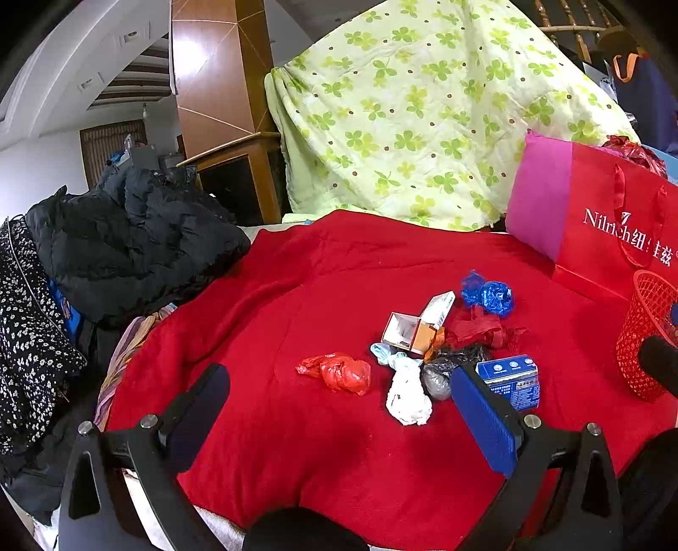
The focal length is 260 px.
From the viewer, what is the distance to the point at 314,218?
0.944 m

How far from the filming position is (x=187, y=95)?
76.4 cm

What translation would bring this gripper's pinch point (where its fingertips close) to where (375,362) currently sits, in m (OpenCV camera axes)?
(0.059, 0.079, 0.268)

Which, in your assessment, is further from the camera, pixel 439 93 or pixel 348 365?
pixel 439 93

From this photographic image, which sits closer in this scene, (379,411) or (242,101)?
(379,411)

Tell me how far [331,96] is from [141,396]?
120.0 centimetres

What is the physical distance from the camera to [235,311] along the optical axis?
1.788ft

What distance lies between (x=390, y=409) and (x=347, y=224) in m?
0.592

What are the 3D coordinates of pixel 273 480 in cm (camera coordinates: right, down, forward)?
(-8.3, 24.3, 26.1)

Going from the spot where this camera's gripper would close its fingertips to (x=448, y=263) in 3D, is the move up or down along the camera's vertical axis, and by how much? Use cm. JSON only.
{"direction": "up", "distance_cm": 10.5}

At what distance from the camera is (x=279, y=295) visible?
2.032 feet

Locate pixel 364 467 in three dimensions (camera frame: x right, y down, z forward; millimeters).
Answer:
(32, 214, 260)

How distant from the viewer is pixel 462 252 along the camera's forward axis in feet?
2.184

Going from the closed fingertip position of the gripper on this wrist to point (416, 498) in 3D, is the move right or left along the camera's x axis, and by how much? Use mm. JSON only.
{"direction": "right", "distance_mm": 88}

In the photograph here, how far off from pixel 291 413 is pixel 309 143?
96.8 cm

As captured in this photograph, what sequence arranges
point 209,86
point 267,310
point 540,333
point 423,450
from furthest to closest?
1. point 209,86
2. point 267,310
3. point 540,333
4. point 423,450

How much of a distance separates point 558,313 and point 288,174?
1141mm

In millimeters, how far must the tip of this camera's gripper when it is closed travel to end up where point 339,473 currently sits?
229

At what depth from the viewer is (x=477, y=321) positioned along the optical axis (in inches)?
12.22

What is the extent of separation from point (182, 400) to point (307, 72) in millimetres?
1285

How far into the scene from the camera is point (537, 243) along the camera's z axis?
0.586 metres

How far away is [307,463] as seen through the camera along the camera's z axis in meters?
0.276

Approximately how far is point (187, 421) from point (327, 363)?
0.972 ft

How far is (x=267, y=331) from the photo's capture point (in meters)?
0.508

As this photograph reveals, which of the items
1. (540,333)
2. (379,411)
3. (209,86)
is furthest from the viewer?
(209,86)

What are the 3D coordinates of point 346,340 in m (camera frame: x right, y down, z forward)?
(0.014, 0.089, 0.453)
